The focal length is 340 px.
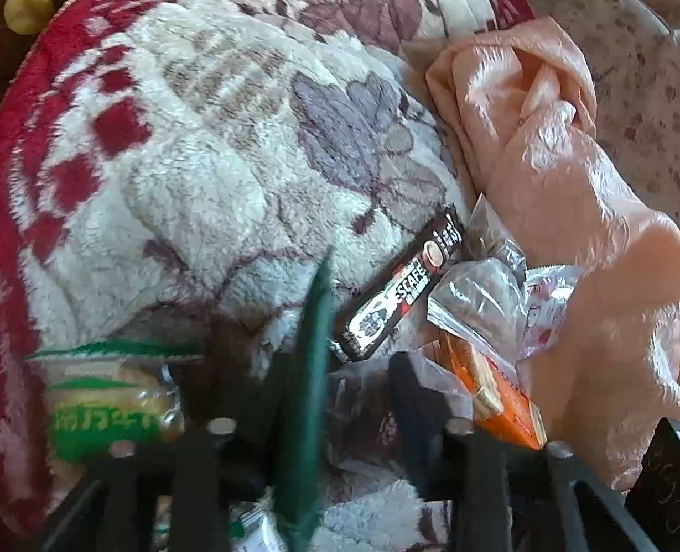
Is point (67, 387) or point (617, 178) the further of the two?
point (617, 178)

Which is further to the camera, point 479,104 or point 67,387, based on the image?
point 479,104

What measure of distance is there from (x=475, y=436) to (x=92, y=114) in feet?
0.637

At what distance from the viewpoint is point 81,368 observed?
79 millimetres

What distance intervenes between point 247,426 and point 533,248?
236 mm

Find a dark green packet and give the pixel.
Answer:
(311,380)

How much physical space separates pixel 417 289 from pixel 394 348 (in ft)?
0.109

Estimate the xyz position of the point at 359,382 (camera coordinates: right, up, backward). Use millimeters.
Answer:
(7, -39, -121)

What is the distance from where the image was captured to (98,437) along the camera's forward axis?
0.232ft

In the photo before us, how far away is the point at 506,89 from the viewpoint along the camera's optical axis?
27.3 cm

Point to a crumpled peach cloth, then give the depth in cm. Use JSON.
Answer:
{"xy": [565, 171], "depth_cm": 22.3}

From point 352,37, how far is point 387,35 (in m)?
0.040

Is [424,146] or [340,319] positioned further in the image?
[424,146]

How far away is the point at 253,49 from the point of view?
6.64 inches

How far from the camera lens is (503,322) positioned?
190mm

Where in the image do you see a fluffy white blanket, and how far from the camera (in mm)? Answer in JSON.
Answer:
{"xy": [206, 143], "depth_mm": 141}

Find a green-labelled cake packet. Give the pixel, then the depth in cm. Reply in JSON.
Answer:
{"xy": [106, 408], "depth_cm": 7.7}

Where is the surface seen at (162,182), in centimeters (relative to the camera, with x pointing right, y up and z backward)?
(-7.5, 4.0, -12.6)

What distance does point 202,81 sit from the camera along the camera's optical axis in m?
0.147

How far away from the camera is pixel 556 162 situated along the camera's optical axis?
22.9 centimetres

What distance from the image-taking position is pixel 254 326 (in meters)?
0.134
